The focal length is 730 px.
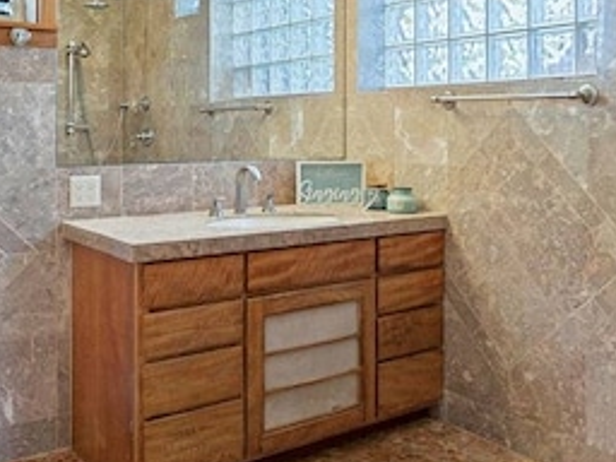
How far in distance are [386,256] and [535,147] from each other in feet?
2.16

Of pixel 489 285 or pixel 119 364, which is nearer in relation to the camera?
pixel 119 364

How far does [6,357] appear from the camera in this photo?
254 centimetres

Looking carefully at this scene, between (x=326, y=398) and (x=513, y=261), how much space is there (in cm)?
83

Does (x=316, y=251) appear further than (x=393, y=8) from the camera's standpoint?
No

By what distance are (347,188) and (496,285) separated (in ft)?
2.53

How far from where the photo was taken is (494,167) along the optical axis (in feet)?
8.87

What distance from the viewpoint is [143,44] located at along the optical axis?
9.00ft

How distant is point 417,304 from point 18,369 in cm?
148

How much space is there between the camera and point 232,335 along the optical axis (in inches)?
93.3

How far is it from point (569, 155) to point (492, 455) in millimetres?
1104

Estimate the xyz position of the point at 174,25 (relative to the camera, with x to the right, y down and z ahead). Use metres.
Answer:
(-0.54, -0.84, 2.85)

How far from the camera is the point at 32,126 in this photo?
2485mm

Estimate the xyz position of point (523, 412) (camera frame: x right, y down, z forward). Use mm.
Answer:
(757, 629, 2720)

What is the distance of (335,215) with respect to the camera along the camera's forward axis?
9.53 ft

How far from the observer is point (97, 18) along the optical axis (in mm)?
2618

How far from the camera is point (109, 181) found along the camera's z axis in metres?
2.70

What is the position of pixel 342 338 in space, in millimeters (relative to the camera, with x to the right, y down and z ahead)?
(119, 369, 2667)

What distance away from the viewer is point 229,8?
3.06 metres

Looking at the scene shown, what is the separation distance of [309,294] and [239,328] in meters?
0.29
